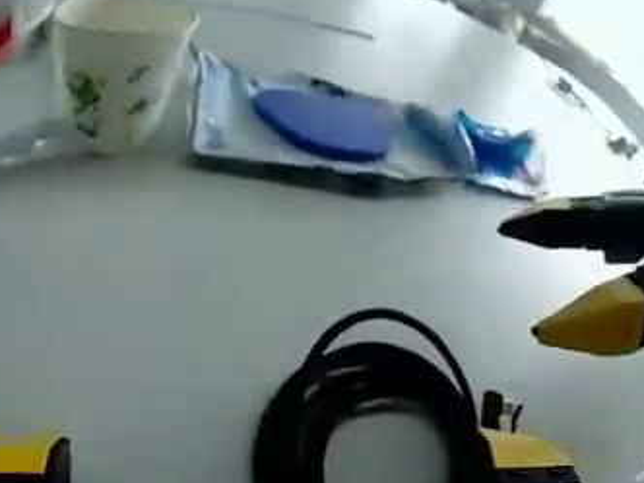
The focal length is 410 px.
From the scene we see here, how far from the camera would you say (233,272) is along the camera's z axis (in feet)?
0.63

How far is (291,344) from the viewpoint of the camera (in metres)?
0.18

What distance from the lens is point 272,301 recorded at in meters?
0.19

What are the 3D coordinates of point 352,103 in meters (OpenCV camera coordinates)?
(0.027, -0.113, 0.328)

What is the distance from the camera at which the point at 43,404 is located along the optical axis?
4.65 inches

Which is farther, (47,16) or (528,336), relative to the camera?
(528,336)

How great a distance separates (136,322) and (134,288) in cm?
1.7

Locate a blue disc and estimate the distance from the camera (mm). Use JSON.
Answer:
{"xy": [319, 123], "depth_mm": 284}

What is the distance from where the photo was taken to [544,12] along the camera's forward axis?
7.043ft

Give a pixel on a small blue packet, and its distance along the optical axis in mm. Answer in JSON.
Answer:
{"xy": [485, 148], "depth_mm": 364}

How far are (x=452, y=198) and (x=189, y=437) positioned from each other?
0.839ft

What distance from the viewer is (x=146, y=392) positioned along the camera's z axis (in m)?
0.14

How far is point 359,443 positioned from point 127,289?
0.12 metres

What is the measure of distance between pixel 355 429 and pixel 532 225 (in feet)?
0.50

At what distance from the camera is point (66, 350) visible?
0.444ft

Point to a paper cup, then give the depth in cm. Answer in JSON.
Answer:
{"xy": [121, 70], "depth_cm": 16.6}

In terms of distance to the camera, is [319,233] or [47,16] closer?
[47,16]

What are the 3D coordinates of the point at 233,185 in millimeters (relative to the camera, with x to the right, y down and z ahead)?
(-49, -32, 229)

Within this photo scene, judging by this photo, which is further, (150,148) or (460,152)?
(460,152)

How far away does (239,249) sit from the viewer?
202 mm

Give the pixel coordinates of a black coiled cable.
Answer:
[282,468]
